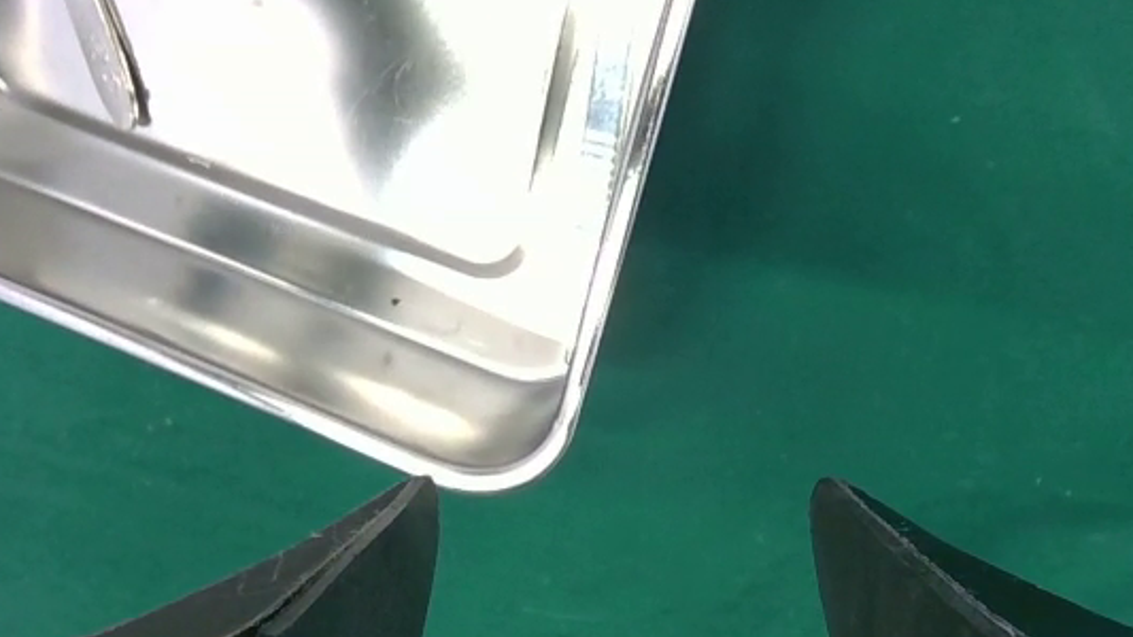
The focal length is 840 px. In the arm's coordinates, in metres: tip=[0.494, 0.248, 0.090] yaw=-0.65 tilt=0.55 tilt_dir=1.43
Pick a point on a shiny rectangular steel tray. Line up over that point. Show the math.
Shiny rectangular steel tray: at (296, 134)
Where the gripper would land: (706, 357)
Offset right in the picture: about -0.110 m
Offset up in the picture: about 0.052 m
Picture right, in the arm's axes = (cos(yaw), sin(yaw)) = (cos(-0.65), sin(-0.65)) = (0.796, -0.605)
Picture up, in the arm's axes = (-sin(yaw), cos(yaw)) = (0.605, 0.796)
Move = offset right * picture right + offset up * picture up = -0.110 * (0.796, -0.605) + 0.052 * (0.605, 0.796) = (-0.056, 0.108) m
New position = tip + move = (0.494, 0.248) + (-0.056, 0.108) = (0.438, 0.356) m
Distance to move = sqrt((-0.056)^2 + 0.108^2) = 0.122 m
Lined up before moving (within 0.02 m)? 0.122 >= 0.02, so no
